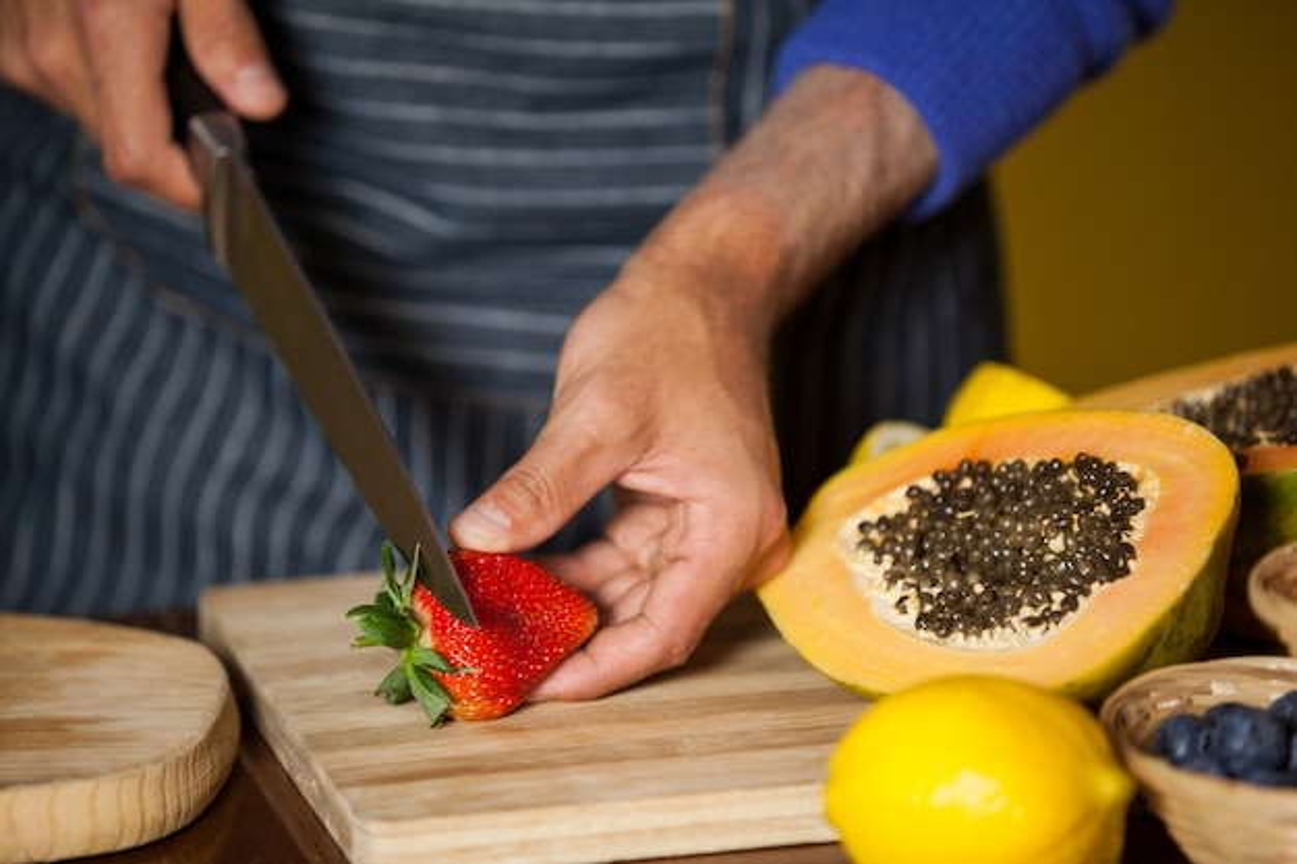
| the red strawberry real-world length | 7.4 cm. |
| required jaw opening for the red strawberry | 5.3 cm. |
| the halved papaya located at <1014, 635> depth (from camera) | 85.7 cm. |
| the yellow lemon located at <1001, 394>/the red strawberry closer to camera | The red strawberry. |
